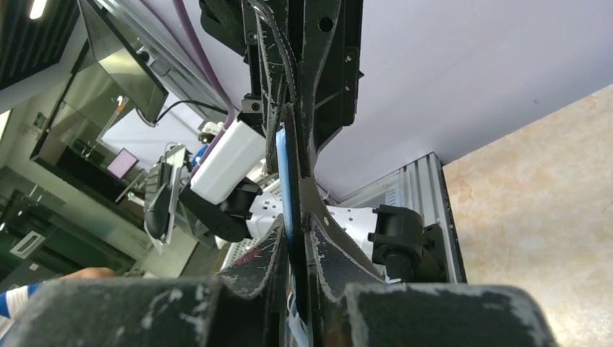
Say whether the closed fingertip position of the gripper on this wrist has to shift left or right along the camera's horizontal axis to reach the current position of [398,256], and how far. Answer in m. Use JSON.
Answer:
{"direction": "right", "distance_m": 0.129}

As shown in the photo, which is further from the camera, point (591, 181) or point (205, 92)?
point (205, 92)

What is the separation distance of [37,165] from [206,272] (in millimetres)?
3240

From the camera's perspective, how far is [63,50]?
384.5 cm

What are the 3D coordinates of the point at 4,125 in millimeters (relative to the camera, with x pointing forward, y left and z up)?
(4063, 3967, 660)

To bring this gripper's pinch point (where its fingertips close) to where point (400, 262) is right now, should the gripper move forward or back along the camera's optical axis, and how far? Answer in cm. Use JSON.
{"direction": "forward", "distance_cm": 27.8}

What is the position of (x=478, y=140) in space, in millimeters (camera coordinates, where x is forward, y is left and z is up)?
(674, -374, 76)

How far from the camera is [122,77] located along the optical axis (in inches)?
26.01

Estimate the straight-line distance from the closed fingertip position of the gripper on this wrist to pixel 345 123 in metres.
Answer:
0.084

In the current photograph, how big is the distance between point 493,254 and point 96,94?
4.835m

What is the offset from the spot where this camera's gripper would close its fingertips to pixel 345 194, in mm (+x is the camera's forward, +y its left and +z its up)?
(708, -109, -30)

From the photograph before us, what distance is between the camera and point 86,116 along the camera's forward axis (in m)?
4.197

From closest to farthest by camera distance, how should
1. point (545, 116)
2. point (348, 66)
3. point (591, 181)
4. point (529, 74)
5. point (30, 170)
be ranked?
point (348, 66), point (591, 181), point (529, 74), point (545, 116), point (30, 170)

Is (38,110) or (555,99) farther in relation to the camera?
(38,110)

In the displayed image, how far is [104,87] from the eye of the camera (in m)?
3.993

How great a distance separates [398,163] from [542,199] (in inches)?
12.97

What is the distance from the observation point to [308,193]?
0.512 feet

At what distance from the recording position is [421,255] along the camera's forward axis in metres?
0.429

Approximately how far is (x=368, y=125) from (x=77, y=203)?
554.3 centimetres

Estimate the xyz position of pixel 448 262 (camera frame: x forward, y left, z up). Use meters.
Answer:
(0.501, -0.229, -0.140)

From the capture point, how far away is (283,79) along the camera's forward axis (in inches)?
6.01

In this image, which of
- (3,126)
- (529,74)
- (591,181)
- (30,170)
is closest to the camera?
(591,181)

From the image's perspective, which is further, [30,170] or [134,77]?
[30,170]

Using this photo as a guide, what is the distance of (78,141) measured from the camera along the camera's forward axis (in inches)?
172.02

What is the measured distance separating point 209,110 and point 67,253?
5443mm

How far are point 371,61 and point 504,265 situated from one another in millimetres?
420

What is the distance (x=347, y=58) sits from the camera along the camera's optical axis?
0.629 ft
